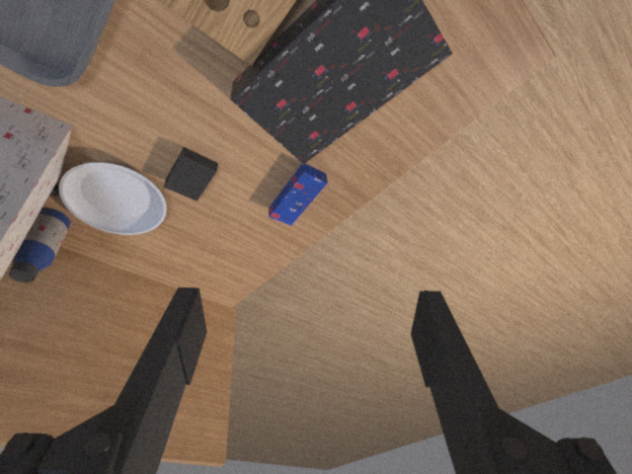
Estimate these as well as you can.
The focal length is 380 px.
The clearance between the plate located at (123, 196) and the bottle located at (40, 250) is 0.03 metres.
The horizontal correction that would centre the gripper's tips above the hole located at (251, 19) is 0.04 metres.
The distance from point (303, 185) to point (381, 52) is 0.21 metres.
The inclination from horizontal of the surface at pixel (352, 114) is 0 deg.
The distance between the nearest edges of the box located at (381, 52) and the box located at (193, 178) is 0.10 metres.
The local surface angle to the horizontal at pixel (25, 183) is 90 deg.
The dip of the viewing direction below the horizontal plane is 41 deg.
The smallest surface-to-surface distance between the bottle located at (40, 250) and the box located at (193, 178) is 0.18 metres.
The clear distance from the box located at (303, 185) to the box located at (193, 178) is 0.10 metres.
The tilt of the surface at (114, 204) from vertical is 90 deg.
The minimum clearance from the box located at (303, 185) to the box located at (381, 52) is 0.03 metres.
